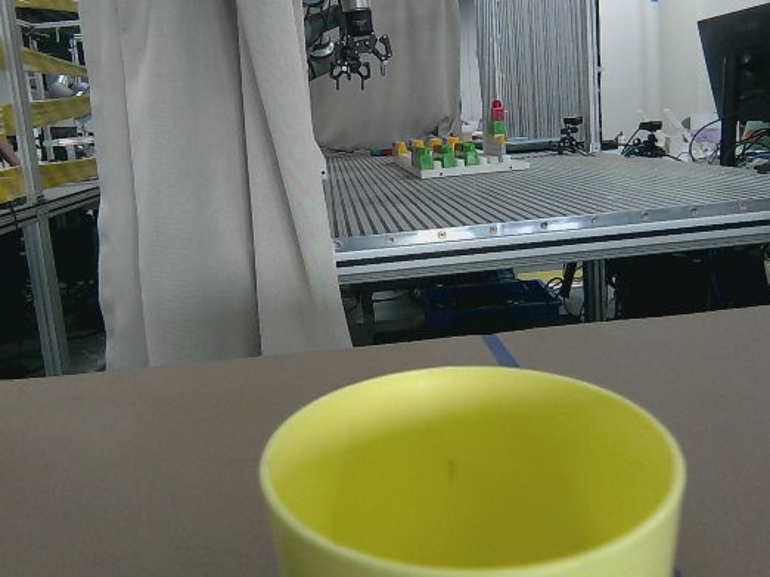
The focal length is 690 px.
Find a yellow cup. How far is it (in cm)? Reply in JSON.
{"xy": [434, 472], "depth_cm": 16.6}
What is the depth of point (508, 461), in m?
0.164
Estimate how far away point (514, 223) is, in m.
1.042
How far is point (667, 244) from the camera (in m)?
1.054
